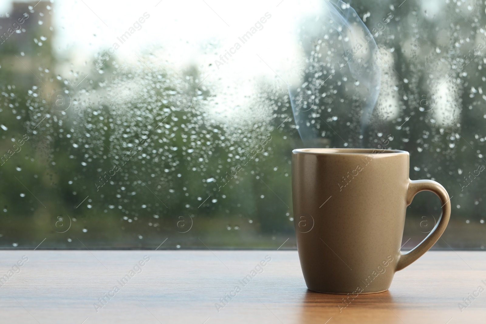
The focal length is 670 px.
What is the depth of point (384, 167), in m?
0.471
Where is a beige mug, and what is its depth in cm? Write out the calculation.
Location: (356, 217)
Edges: (354, 148), (356, 293)
Size in pixels = √((356 − 354)² + (293 − 148)²) = 145 px
True size ≈ 10.3 cm
Distance = focal length × true size ÷ size in pixels = 670 × 10.3 ÷ 145 = 47.6 cm
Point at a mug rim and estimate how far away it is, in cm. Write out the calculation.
Location: (347, 151)
Edges: (292, 151), (408, 152)
Size in pixels = √((408 − 292)² + (152 − 151)²) = 116 px
True size ≈ 8.9 cm
Distance = focal length × true size ÷ size in pixels = 670 × 8.9 ÷ 116 = 51.4 cm
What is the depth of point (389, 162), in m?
0.473
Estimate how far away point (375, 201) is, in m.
0.471
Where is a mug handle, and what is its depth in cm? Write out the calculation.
Location: (437, 228)
Edges: (409, 264), (435, 182)
Size in pixels = √((435 − 409)² + (264 − 182)²) = 86 px
True size ≈ 6.3 cm
Distance = focal length × true size ÷ size in pixels = 670 × 6.3 ÷ 86 = 49.1 cm
